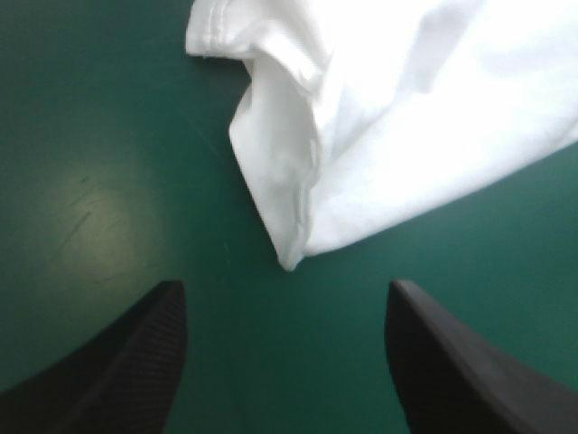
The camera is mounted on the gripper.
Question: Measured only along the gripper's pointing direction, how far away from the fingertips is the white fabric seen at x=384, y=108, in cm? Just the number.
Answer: 4.2

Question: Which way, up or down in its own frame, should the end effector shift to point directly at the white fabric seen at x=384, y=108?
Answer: up

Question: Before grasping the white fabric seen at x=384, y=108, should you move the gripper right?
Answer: yes

